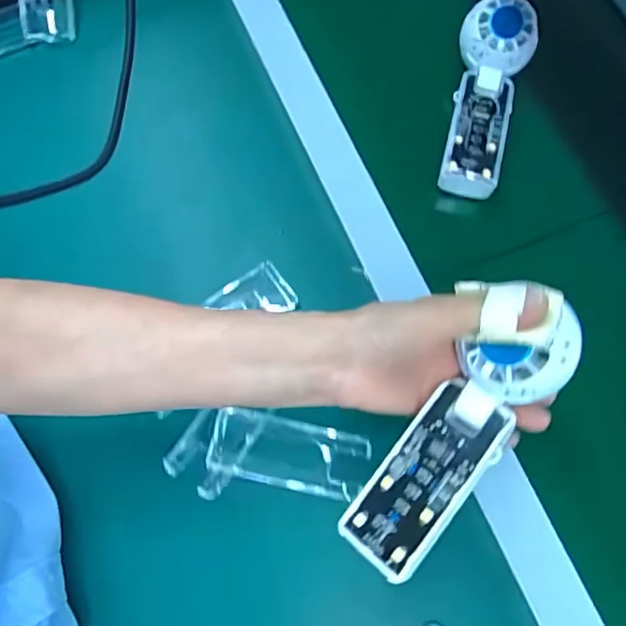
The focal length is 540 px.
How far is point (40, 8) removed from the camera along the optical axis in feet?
1.706

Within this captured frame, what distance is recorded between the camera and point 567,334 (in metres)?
0.266

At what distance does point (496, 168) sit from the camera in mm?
431

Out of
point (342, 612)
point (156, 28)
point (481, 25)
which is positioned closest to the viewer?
point (342, 612)

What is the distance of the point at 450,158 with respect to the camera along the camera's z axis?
1.453 ft

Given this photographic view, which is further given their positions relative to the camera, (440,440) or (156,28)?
(156,28)

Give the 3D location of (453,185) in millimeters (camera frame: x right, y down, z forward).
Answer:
(115, -104, 439)

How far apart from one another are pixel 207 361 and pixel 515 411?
0.169 meters

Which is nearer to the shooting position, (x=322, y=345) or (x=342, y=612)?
(x=322, y=345)

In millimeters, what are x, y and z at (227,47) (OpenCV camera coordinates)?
(-79, -247, 511)

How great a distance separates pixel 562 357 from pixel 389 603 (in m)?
0.229

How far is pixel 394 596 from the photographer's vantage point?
0.384m

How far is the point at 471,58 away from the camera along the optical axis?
454 mm

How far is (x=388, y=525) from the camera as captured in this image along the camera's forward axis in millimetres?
291

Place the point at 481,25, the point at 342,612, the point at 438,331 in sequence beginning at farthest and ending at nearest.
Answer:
the point at 481,25, the point at 342,612, the point at 438,331

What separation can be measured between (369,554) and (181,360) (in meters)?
0.143

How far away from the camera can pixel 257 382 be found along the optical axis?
0.940ft

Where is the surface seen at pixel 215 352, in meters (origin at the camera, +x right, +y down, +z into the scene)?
(-0.050, 0.020, 0.282)

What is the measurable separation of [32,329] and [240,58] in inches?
13.65

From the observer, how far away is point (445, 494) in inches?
11.27

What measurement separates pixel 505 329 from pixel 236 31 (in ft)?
1.322

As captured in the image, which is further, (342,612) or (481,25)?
(481,25)

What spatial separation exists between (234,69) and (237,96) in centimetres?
2.5
